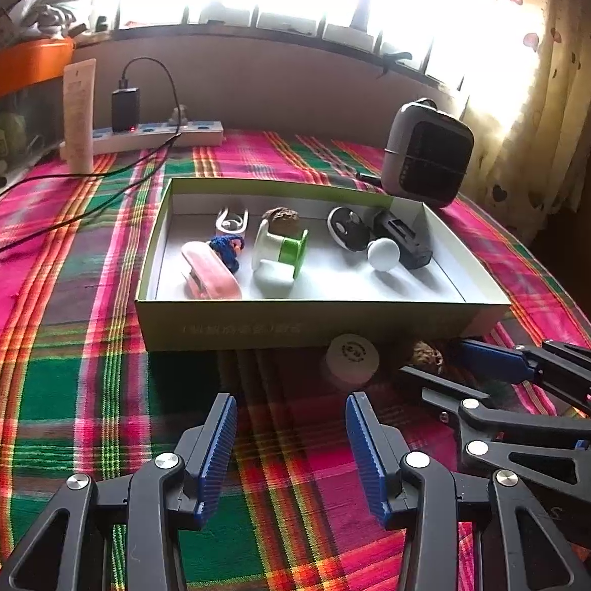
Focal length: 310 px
**Question:** Using the usual image convention with the origin at the top-left corner, which has a smaller row index: the brown walnut at (428, 356) or the cream tube at (78, 116)?
**Answer:** the cream tube

**Question:** If the arm on the image's left takes whichever of the two is further left, which does it take, the brown walnut at (428, 356) or the cream tube at (78, 116)?
**Answer:** the cream tube

**Question:** Reading the image from its top edge downward, does the pink clip at (210, 277) come after the grey heater at (429, 161)?
**Answer:** yes

**Question:** Could the gripper sweep through the whole right half of the photo and hit the cream tube at (78, 116)?
**Answer:** no

**Question:** From the camera's spot, on which side of the grey heater at (429, 161) should I tell someone to look for the pink clip at (210, 277), right or left?
**Answer:** left

**Question:** If every pixel's x were replaced by width minus x, which side would the grey heater at (429, 161) land on, right or left?
**Answer:** left

